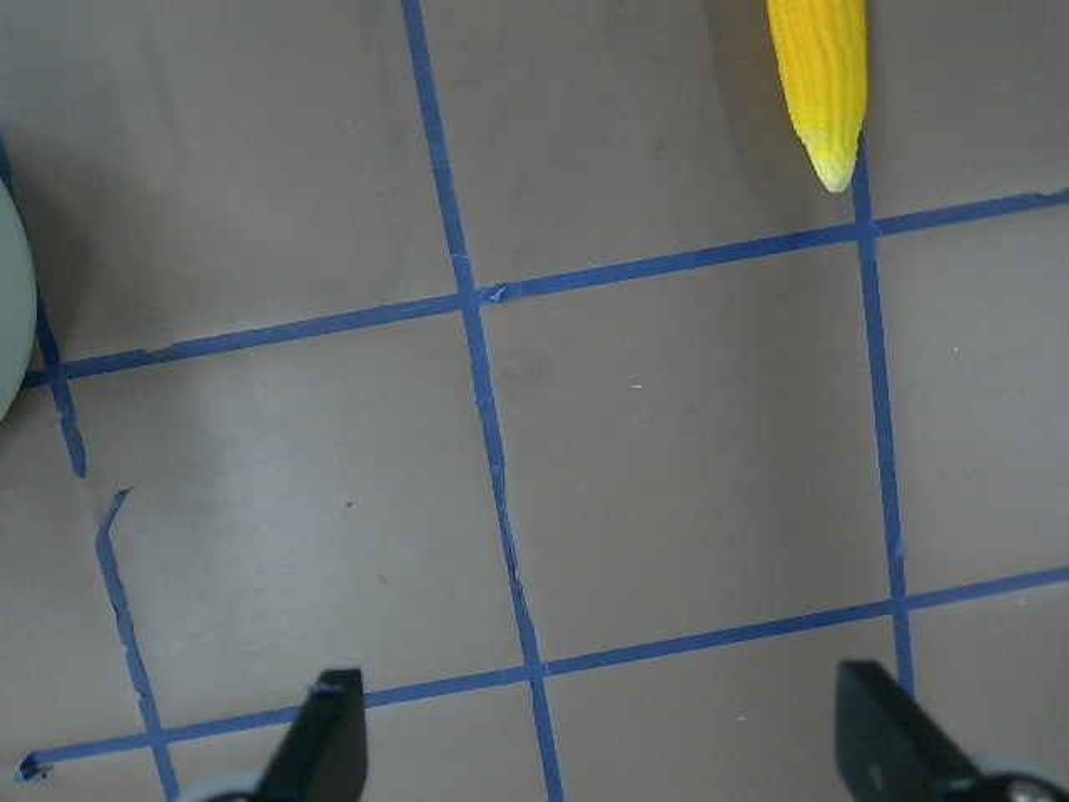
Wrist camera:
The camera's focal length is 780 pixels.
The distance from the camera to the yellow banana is 40 centimeters.
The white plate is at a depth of 41 centimeters.
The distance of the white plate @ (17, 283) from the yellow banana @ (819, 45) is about 44 centimeters.
